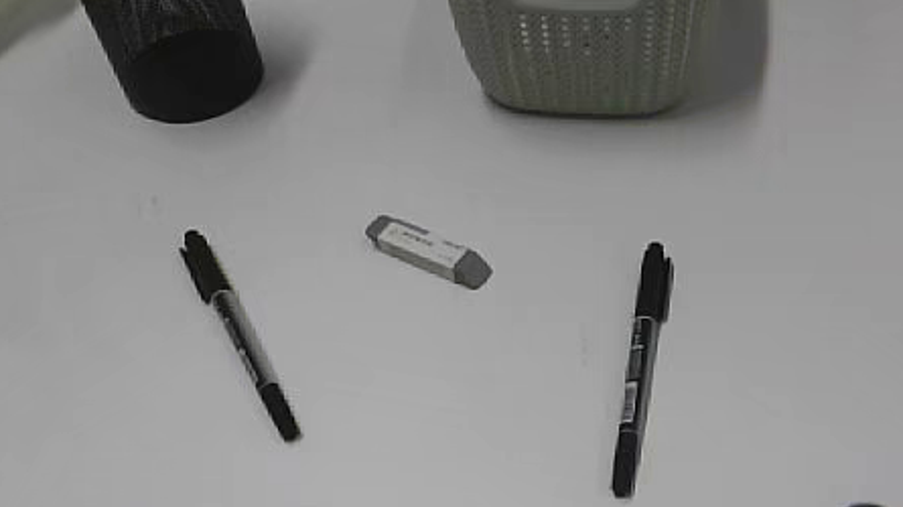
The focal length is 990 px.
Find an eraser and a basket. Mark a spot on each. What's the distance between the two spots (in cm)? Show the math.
Eraser: at (431, 250), depth: about 47.5 cm
Basket: at (581, 13), depth: about 48.3 cm
Difference across the image: about 13.6 cm
Depth difference = 48.3 - 47.5 = 0.8 cm
Total distance = sqrt(difference across the image^2 + depth difference^2) = sqrt(13.6^2 + 0.8^2) = 13.6 cm
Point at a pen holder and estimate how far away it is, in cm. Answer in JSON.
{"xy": [157, 25], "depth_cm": 51.3}
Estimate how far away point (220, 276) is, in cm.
47.0
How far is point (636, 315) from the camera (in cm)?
44.9
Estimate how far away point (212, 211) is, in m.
0.51
